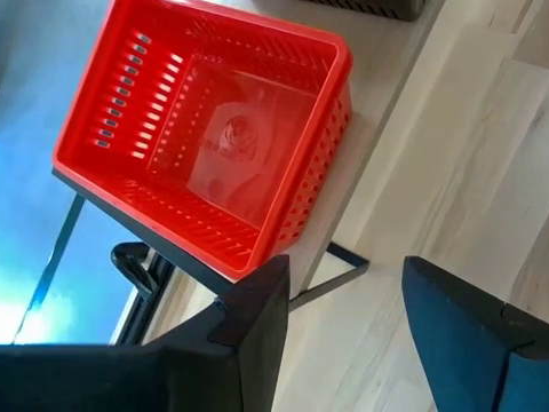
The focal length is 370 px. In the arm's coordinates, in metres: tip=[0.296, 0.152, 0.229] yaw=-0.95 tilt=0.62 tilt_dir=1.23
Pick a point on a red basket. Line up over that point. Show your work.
Red basket: pixel (200, 137)
Spot straight below the gripper: (435, 267)
Gap right in the image: about -0.133 m
Gap up in the image: about 0.088 m
Image right, in the arm's axes = (cos(yaw), sin(yaw)) = (cos(-0.95), sin(-0.95)) = (0.582, -0.813)
Image up, in the arm's axes = (-sin(yaw), cos(yaw)) = (0.813, 0.582)
Move = gap right * image right + gap up * image up = -0.133 * (0.582, -0.813) + 0.088 * (0.813, 0.582) = (-0.006, 0.159) m
Goal = tip + move = (0.296, 0.152) + (-0.006, 0.159) = (0.290, 0.311) m
Length of the move = sqrt((-0.006)^2 + 0.159^2) = 0.159 m
Lined up to begin with (within 0.02 m)? 0.159 >= 0.02, so no
